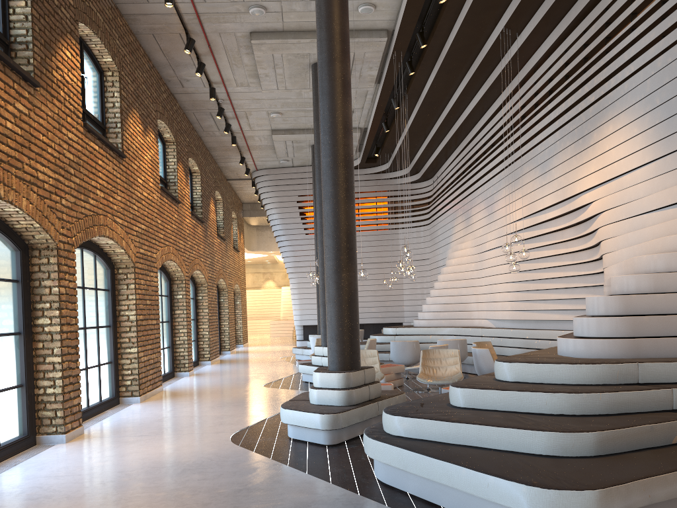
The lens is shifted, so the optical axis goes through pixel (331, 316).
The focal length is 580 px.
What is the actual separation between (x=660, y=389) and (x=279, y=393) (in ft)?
21.7

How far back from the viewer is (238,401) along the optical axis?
9.16 metres

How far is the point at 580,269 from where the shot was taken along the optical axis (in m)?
9.06

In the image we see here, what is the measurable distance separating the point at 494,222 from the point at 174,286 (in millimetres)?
7064

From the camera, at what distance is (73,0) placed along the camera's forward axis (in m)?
7.23

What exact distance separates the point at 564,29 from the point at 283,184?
477 inches

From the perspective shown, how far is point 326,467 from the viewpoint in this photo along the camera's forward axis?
5.20 meters

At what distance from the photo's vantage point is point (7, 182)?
549cm

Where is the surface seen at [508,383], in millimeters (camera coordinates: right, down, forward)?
(1466, 550, 4847)

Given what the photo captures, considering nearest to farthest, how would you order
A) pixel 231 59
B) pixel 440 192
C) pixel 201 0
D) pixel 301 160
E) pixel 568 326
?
pixel 201 0, pixel 568 326, pixel 231 59, pixel 440 192, pixel 301 160

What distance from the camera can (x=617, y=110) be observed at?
694 cm

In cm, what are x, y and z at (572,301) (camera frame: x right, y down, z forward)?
(396, -26, 958)

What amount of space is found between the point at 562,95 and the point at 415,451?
654 cm

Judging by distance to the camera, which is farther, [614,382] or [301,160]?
[301,160]

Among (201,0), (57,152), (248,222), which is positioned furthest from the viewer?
(248,222)

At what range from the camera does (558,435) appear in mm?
3819

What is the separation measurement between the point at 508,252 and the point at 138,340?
19.8 feet

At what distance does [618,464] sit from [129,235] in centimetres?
775

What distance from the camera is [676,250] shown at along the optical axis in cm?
535

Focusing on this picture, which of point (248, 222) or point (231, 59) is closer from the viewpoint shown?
point (231, 59)

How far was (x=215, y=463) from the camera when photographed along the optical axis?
214 inches

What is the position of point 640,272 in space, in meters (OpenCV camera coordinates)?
(2.86, -0.42, 5.39)
